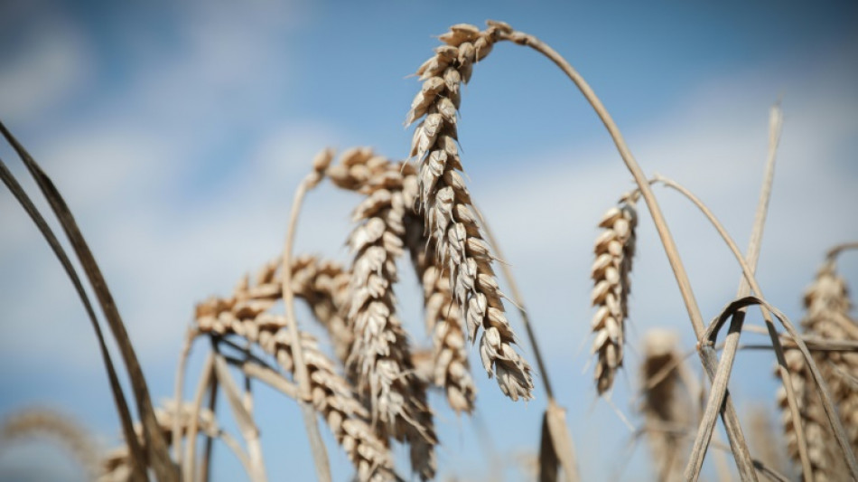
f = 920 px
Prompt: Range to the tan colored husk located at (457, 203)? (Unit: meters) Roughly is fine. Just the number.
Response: 0.21

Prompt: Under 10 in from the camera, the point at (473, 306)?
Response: Yes

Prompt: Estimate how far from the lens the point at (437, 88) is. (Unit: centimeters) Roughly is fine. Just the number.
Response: 22

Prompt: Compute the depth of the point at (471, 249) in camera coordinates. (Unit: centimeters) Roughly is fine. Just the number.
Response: 21

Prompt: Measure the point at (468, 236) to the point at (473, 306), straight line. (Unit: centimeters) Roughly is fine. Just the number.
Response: 2

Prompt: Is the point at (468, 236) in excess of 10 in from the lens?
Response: No

